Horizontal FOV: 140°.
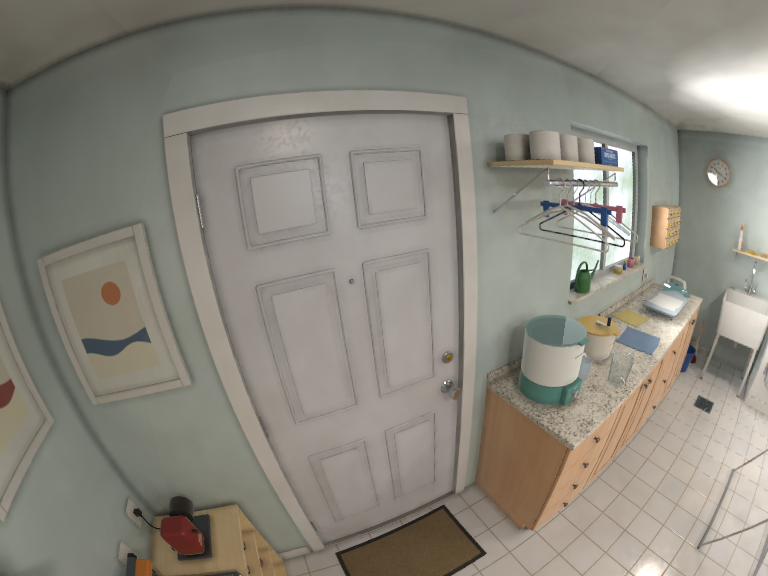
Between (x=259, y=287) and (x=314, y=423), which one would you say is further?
(x=314, y=423)

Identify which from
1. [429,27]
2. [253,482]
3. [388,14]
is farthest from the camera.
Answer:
[253,482]

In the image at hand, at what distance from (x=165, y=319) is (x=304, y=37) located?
3.087 feet

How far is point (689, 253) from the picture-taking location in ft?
7.445

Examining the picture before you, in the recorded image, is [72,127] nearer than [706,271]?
Yes

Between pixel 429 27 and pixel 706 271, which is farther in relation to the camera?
pixel 706 271

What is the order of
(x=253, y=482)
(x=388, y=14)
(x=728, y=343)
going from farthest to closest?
1. (x=728, y=343)
2. (x=253, y=482)
3. (x=388, y=14)

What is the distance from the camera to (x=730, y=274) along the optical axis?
1809mm

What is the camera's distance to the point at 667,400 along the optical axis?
1.855m

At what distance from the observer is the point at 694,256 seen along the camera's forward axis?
2.214 m

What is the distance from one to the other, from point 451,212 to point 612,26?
1043 millimetres

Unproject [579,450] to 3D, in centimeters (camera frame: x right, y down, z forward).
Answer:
(82.1, 68.2, 101.6)

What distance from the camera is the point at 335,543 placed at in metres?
1.364

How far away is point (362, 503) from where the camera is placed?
4.456 feet

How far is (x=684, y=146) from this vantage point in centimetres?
198.7

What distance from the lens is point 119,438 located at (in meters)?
0.774

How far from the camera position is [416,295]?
1135 millimetres

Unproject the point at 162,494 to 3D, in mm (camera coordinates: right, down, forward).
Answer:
(-938, 875, 889)

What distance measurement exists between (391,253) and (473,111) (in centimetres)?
62.6

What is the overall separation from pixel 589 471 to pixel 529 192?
1.508 meters

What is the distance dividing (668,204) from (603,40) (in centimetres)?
221.4

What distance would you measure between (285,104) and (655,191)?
2.843 m

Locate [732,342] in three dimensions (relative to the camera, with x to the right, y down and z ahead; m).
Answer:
(3.766, 0.589, 1.827)
